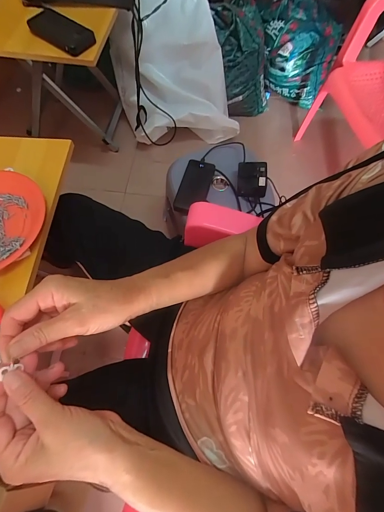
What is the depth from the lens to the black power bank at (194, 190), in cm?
72.7
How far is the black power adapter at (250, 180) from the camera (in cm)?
71.3
